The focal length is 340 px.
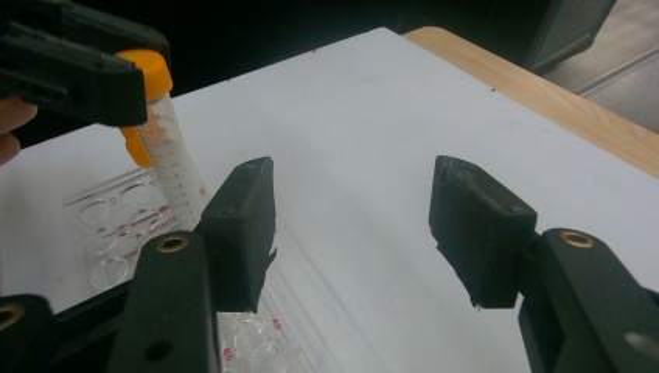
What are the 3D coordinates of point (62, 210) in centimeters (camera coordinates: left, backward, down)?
(22.4, -28.2, 2.0)

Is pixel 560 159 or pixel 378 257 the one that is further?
pixel 560 159

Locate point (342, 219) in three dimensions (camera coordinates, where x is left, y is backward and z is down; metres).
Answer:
(-0.011, -0.277, 0.027)

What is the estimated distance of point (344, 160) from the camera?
12.67 inches

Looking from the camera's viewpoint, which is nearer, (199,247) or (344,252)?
(199,247)

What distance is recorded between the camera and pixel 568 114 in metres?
0.393

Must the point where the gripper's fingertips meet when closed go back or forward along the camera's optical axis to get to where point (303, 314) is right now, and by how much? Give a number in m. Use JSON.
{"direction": "forward", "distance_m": 0.116}

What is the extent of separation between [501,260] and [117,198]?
282 millimetres

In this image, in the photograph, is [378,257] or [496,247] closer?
[496,247]

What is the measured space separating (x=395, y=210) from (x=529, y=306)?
209 millimetres

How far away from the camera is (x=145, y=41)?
128 mm

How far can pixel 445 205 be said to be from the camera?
0.316 ft

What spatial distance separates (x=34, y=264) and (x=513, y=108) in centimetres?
46.1

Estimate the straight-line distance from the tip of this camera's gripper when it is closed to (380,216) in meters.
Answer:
0.171

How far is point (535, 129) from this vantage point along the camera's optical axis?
0.345 metres

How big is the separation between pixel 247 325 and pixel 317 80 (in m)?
0.295

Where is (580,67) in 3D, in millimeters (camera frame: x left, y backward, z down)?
(-1269, -1692, -601)

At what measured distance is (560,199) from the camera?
285 millimetres

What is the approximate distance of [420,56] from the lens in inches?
17.50

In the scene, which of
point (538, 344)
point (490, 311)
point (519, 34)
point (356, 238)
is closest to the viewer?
point (538, 344)

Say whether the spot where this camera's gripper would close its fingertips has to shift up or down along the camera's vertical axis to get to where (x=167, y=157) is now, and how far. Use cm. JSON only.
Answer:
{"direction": "up", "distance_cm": 1.9}

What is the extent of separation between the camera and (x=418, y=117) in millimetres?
362

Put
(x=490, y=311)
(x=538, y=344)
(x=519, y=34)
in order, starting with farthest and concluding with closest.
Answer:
(x=519, y=34) > (x=490, y=311) > (x=538, y=344)

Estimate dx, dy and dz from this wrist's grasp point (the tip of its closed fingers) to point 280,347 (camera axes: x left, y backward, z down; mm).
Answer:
(40, -101, 95)

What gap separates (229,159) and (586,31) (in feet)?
6.179

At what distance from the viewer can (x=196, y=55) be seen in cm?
58.0

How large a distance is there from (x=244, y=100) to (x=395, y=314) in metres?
0.284
